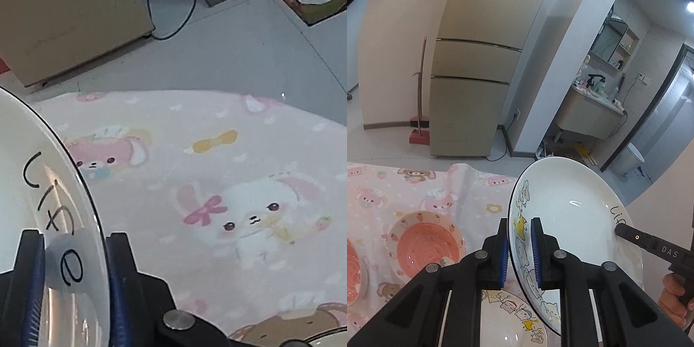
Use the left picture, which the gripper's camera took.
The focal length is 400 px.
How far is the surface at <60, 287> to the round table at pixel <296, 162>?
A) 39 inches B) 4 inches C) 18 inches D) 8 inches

D) 8 inches

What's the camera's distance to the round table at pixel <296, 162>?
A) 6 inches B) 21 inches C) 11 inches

C) 11 inches

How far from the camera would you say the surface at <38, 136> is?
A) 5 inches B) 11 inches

A) 5 inches

